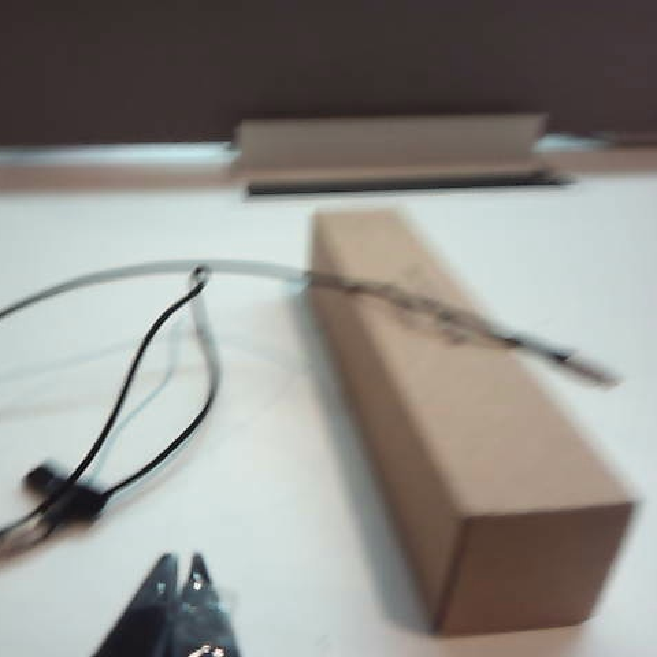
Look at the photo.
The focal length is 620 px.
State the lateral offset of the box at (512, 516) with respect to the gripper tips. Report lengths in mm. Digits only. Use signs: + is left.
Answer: -103
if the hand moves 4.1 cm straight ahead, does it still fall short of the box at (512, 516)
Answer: Yes.
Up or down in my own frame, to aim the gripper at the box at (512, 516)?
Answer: down
